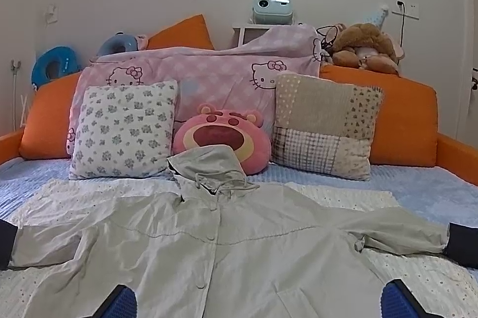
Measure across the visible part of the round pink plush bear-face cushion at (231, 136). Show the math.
Physical size ~ 33.6 cm
Edges: (184, 123), (271, 148)
Size in pixels = sqrt((271 - 184)**2 + (148 - 123)**2) = 91 px
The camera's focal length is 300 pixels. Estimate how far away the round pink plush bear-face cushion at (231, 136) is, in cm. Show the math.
Depth = focal length * physical size / size in pixels = 300 * 33.6 / 91 = 110.8 cm
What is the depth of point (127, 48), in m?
1.308
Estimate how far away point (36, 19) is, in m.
1.257
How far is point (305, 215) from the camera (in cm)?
69.9
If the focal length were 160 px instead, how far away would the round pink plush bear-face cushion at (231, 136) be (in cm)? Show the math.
Depth = focal length * physical size / size in pixels = 160 * 33.6 / 91 = 59.1 cm
